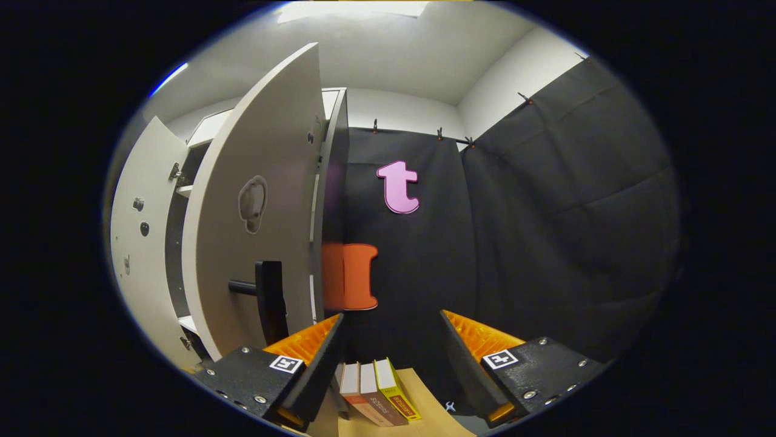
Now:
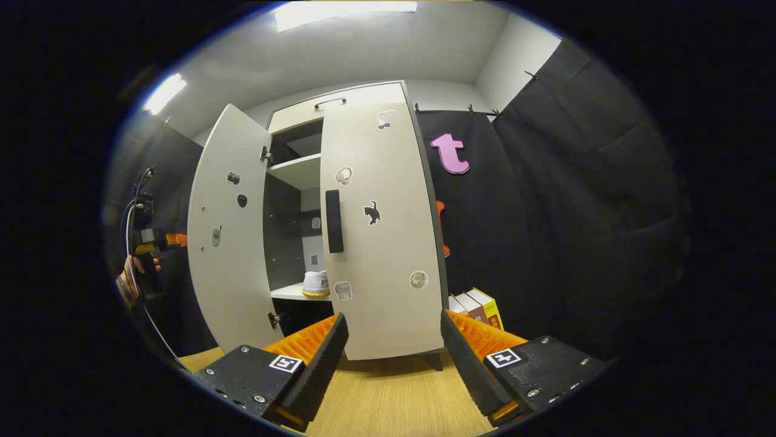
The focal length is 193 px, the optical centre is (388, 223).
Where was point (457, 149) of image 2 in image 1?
[408, 182]
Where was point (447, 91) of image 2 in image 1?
[422, 112]
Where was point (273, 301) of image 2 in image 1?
[181, 327]
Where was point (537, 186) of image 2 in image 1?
[498, 238]
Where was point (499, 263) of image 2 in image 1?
[433, 323]
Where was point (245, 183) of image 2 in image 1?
[148, 209]
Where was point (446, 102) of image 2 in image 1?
[416, 123]
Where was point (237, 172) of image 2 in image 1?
[143, 197]
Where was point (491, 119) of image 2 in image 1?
[460, 148]
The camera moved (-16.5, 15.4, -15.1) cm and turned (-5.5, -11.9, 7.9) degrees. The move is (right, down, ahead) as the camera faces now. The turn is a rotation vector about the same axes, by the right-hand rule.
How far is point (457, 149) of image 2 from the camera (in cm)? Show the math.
Match in image 1: (408, 182)
Lens distortion: too large to triangulate
Depth ~ 100.5 cm
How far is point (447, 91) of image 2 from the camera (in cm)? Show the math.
Match in image 1: (422, 112)
Lens distortion: too large to triangulate
Depth ~ 152.6 cm
